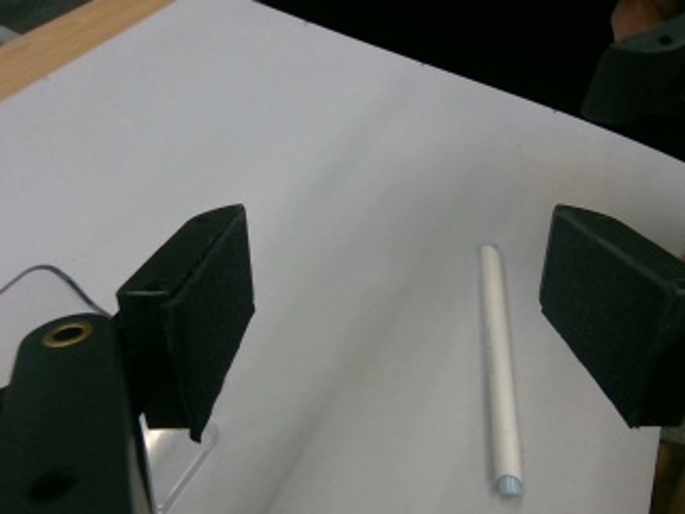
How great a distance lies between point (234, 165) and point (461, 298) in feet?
0.61

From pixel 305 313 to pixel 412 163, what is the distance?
14.5cm

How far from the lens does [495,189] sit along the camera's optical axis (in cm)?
33.1

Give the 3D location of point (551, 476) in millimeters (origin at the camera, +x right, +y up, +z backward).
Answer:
(103, -109, -223)

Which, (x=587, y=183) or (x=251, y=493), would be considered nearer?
(x=251, y=493)

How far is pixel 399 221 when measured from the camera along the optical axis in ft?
1.03

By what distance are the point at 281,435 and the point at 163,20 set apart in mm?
399

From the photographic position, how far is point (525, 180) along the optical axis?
337mm

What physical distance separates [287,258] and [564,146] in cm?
23.6

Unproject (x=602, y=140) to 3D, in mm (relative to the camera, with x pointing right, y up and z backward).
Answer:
(211, 95, -364)

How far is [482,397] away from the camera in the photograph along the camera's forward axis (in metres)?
0.24

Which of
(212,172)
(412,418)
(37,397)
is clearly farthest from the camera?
(212,172)

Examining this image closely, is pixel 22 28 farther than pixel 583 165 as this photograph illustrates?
Yes

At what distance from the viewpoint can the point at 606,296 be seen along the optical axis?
83 millimetres

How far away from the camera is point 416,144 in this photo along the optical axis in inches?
14.04

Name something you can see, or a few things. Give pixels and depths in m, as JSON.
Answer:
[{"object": "stick", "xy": [497, 363], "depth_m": 0.246}]

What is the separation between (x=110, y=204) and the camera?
315 millimetres

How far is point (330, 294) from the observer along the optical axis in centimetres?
28.0
